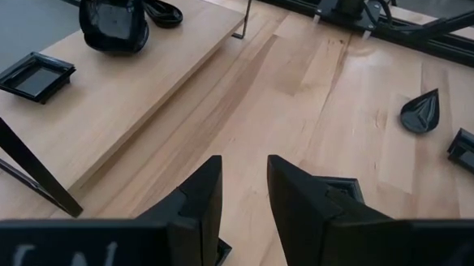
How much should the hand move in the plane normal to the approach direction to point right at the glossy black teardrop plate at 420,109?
28.5 cm to the right, 5.9 cm down
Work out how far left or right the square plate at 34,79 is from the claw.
23.2 cm to the left
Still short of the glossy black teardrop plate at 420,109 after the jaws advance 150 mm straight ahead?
Yes
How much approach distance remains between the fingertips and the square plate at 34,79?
20.7 cm
